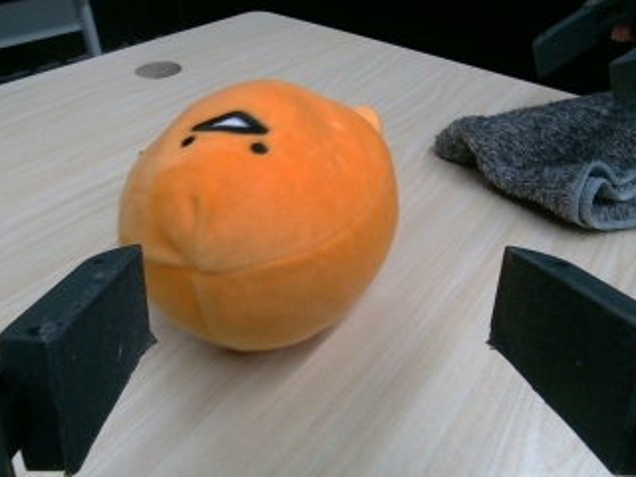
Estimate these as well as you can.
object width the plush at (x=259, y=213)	0.103 m.
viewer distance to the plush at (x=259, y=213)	0.143 m.
